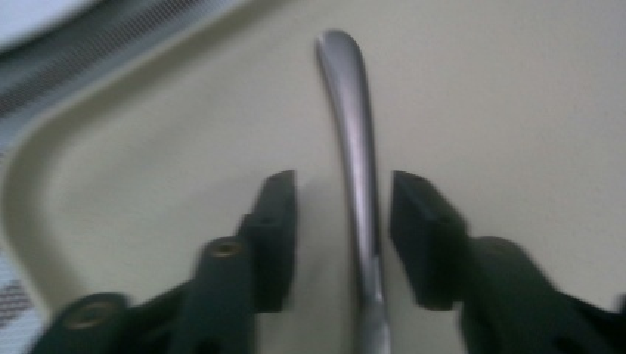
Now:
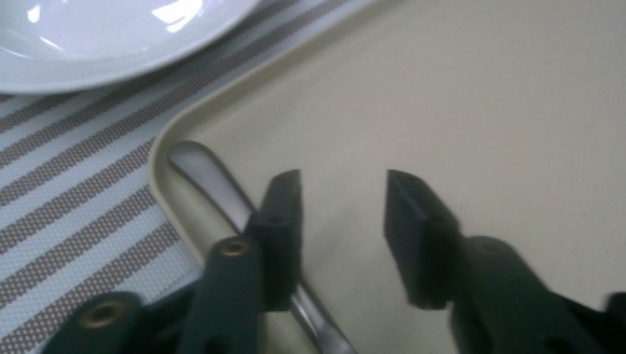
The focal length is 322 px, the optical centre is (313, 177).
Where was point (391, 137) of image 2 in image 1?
[338, 155]
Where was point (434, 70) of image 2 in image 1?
[405, 58]
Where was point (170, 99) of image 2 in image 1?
[43, 81]
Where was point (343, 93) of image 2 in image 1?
[281, 87]
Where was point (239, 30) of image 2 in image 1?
out of view
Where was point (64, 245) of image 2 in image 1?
out of view
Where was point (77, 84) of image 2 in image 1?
out of view
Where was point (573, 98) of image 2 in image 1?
[567, 109]
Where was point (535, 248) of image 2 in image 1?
hidden
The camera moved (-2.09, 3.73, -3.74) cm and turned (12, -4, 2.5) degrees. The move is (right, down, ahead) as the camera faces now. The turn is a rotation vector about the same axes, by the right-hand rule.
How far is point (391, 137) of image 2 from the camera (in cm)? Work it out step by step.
Same point in image 1: (338, 155)
Lens distortion: small
Corrected for the turn = (338, 155) rotated by (-12, 4, -2.5) degrees = (362, 221)
Shift in y = 221 - 137 = 84 px
Pixels from centre = 221 - 177 = 44 px
Depth = (focal length * move down - pixels from centre * move ahead) / shift = (322 * 3.73 - 44 * (-3.74)) / 84 = (1201.06 - (-164.56)) / 84 = 1365.62 / 84 = 16.3 cm
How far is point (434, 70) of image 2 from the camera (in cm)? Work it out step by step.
Same point in image 1: (405, 58)
Lens distortion: small
Corrected for the turn = (405, 58) rotated by (-12, 4, -2.5) degrees = (420, 124)
Shift in y = 124 - 70 = 54 px
Pixels from centre = 124 - 177 = -53 px
Depth = (focal length * move down - pixels from centre * move ahead) / shift = (322 * 3.73 - (-53) * (-3.74)) / 54 = (1201.06 - 198.22) / 54 = 1002.84 / 54 = 18.6 cm
